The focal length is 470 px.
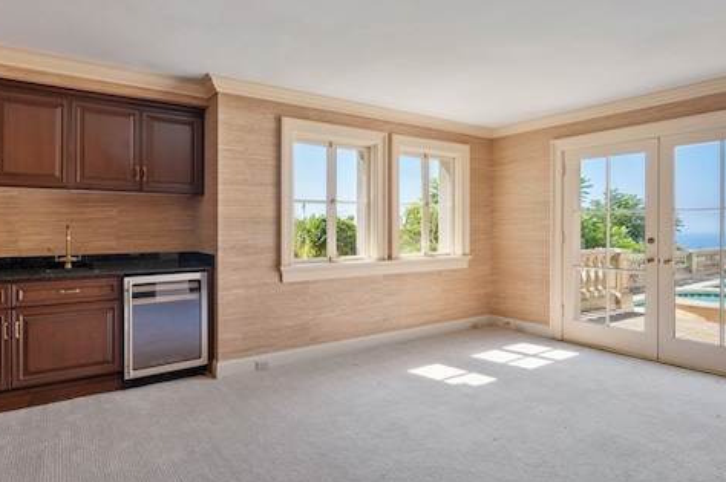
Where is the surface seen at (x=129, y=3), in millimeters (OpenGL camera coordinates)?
(-1257, 1281, -2539)

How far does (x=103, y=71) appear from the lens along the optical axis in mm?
3569

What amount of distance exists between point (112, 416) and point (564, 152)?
4.65 m

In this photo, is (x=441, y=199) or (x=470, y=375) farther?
(x=441, y=199)

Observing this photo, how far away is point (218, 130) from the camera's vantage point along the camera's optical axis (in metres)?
3.86

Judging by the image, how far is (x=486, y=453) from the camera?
2599mm

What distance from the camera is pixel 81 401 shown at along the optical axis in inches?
133

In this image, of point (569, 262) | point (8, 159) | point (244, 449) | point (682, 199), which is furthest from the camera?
point (569, 262)

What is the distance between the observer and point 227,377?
391 cm

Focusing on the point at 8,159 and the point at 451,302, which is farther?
the point at 451,302

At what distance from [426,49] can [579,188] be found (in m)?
2.62

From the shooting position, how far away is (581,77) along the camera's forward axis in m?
3.70

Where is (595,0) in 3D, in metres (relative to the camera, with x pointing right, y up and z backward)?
(1.22, 1.27, -2.44)

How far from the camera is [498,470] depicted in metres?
2.42

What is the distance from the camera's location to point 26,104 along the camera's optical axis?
3386 millimetres

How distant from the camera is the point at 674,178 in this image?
13.5 ft

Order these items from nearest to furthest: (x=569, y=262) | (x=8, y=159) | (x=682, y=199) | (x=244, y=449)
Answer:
1. (x=244, y=449)
2. (x=8, y=159)
3. (x=682, y=199)
4. (x=569, y=262)

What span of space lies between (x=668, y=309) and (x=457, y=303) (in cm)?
208

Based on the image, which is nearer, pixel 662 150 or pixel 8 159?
pixel 8 159

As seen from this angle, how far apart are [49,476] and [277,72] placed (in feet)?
9.53

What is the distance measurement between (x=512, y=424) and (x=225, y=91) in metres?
3.25

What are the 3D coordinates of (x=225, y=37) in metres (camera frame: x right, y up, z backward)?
(-0.87, 1.30, -2.99)

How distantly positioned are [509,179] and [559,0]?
3213mm
